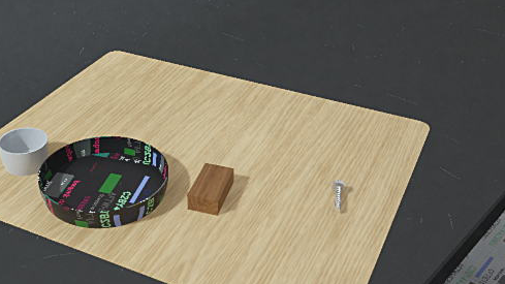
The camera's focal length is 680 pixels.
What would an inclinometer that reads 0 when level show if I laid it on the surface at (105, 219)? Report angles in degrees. 82
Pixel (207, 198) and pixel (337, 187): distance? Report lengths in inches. 4.5
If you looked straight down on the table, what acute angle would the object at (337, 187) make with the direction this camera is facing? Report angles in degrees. 7
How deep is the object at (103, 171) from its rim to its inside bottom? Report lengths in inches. 0.6
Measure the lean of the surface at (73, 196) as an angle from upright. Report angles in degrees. 90
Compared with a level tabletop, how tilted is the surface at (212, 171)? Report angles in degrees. 0
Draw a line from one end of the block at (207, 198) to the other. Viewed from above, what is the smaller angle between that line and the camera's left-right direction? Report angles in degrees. 75
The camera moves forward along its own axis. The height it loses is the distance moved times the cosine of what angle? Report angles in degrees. 57
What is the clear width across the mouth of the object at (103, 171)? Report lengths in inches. 4.3
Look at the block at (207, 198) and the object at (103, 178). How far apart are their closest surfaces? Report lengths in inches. 0.8
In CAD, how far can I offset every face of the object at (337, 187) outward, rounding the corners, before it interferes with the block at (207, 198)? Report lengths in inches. 3.3
